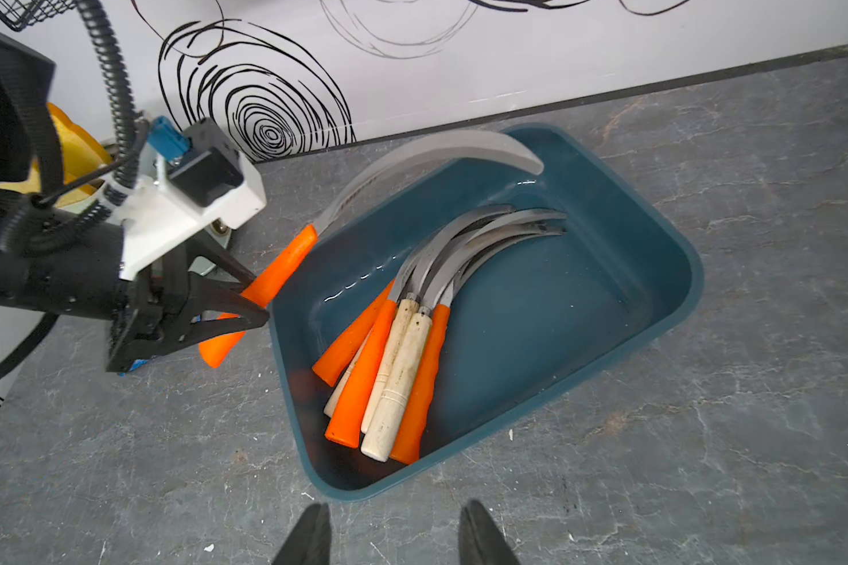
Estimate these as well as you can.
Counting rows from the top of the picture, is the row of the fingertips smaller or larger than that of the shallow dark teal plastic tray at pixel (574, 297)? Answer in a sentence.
The row number is larger for the fingertips.
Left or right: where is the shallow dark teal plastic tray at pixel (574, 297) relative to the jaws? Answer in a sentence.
Measured against the claw, the shallow dark teal plastic tray at pixel (574, 297) lies right.
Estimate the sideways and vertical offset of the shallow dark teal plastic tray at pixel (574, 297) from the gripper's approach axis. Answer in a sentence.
The alignment correction needed for the shallow dark teal plastic tray at pixel (574, 297) in the tool frame is 17.2 centimeters right and 7.5 centimeters down.
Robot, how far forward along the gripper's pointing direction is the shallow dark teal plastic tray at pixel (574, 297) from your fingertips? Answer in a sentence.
Depth-wise, along the approach, the shallow dark teal plastic tray at pixel (574, 297) lies in front of the fingers by 27.6 centimeters.
